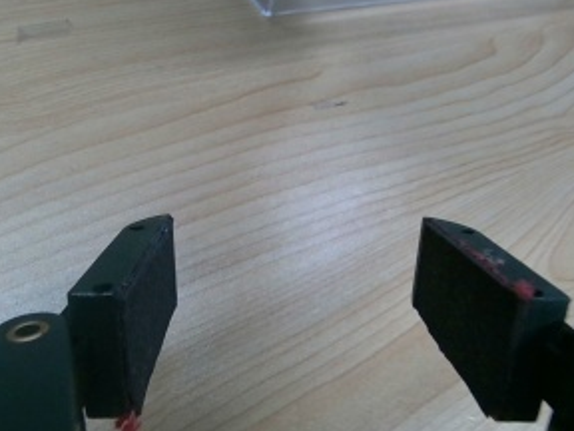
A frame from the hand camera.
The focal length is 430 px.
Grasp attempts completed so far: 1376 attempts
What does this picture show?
It shows my two dark gripper fingers, open above a light wood-grain surface, with the edge of a clear object at the top.
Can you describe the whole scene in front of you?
A pale surface with a wood-grain pattern fills most of the view, with a few small grey marks on it. My black gripper fingers, which have some red marks on them, come in from the lower left and lower right with nothing between them. At the top, the edge of something clear is just in view.
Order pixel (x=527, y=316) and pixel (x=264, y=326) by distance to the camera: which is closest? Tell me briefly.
Pixel (x=527, y=316), by the look of it.
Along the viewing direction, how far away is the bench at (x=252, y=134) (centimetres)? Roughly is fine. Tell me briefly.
I'd say 18 cm.
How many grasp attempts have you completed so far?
I have completed 1376 grasp attempts so far.
